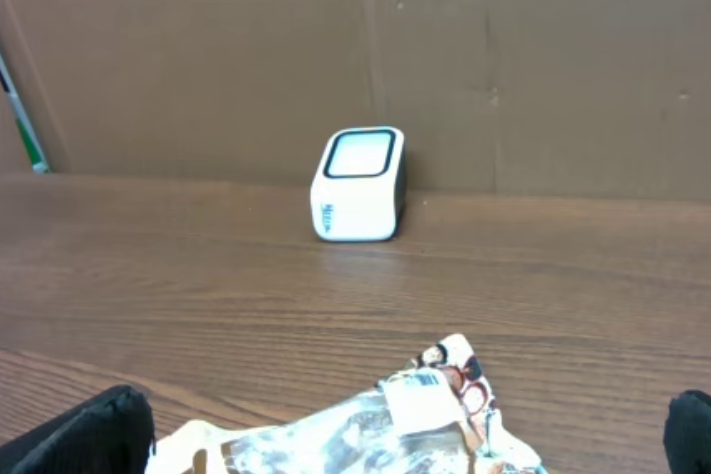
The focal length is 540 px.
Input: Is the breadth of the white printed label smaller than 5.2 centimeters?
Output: yes
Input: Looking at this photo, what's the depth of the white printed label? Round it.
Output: 31 centimeters
